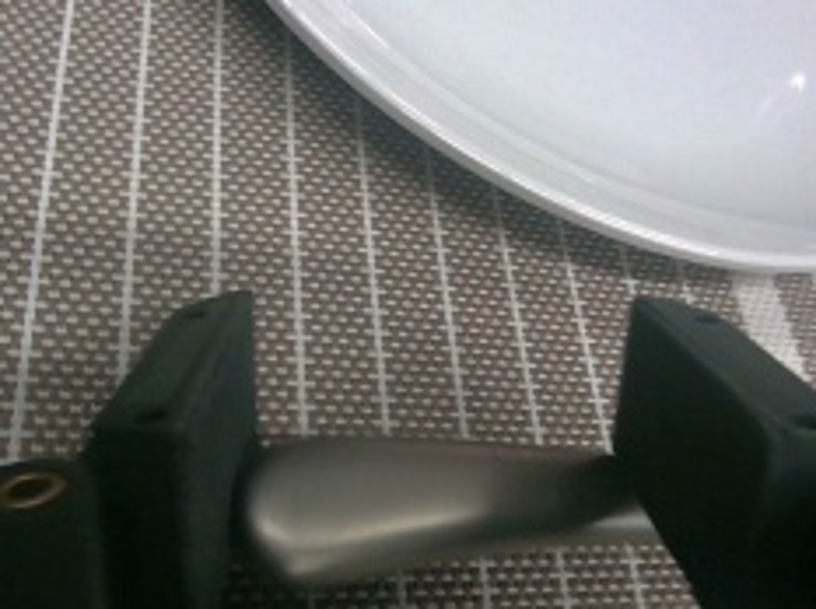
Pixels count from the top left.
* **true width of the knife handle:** 13 millimeters
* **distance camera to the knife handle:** 85 millimeters
